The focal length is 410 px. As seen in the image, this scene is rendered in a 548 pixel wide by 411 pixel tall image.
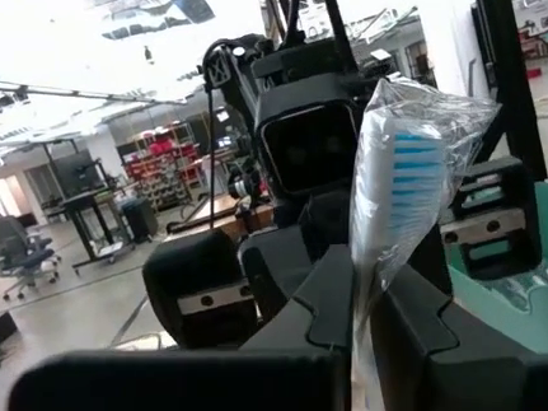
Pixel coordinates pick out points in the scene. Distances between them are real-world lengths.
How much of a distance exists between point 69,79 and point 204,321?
5.44m

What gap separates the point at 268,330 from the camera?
0.07 meters

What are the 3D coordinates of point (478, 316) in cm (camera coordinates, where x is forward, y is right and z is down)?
(48.6, 25.5, 13.8)

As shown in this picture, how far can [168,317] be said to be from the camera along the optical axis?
0.21 m

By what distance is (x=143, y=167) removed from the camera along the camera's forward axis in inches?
206.20

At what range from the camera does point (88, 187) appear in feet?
17.14

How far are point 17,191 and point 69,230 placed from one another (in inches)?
27.80

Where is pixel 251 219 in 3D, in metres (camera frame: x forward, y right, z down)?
(1.759, -0.090, 0.059)

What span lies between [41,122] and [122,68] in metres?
1.13

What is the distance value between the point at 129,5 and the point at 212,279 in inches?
204.57

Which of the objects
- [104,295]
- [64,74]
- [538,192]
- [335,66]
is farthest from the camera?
[64,74]

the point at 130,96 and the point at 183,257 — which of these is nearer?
the point at 183,257

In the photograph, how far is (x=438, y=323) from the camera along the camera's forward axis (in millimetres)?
64

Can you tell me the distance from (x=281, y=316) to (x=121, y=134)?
5.51m

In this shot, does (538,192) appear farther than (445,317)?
Yes

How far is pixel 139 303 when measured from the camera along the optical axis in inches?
149.75

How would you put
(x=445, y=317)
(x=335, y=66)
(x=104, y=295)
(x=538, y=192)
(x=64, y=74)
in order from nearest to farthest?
(x=445, y=317) → (x=335, y=66) → (x=538, y=192) → (x=104, y=295) → (x=64, y=74)

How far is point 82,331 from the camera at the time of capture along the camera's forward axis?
360.8 centimetres

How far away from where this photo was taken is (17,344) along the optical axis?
385.0 cm

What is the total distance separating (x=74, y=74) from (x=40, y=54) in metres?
0.36

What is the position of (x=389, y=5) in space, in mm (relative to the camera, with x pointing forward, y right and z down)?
(4099, 1196, -2061)

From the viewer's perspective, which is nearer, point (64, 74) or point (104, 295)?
point (104, 295)

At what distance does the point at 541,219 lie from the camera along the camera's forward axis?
538mm
